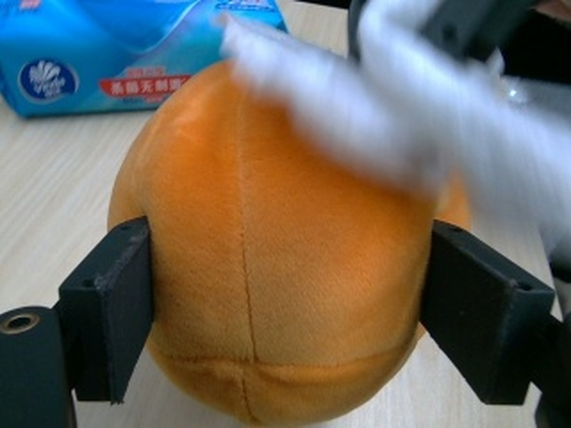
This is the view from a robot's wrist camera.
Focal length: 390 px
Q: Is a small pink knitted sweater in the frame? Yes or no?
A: no
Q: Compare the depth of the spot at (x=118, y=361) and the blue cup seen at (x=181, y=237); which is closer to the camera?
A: not in view
